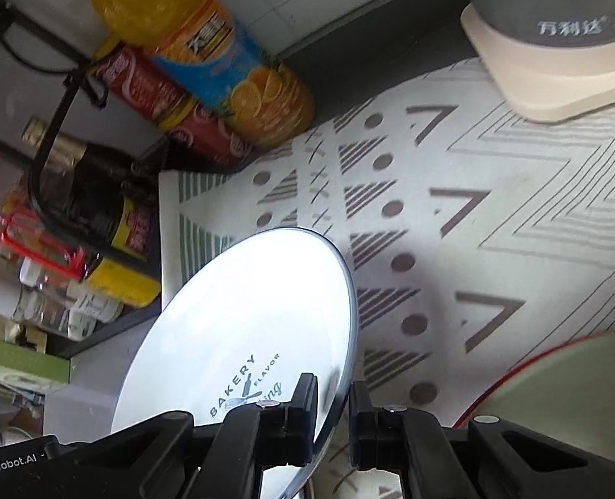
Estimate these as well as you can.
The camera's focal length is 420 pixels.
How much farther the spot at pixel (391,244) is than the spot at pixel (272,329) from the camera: 0.109 meters.
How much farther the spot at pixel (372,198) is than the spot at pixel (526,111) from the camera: 0.071 meters.
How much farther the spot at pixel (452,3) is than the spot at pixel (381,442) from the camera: 0.242 meters.
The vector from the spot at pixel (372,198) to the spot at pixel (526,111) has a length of 0.133 meters.
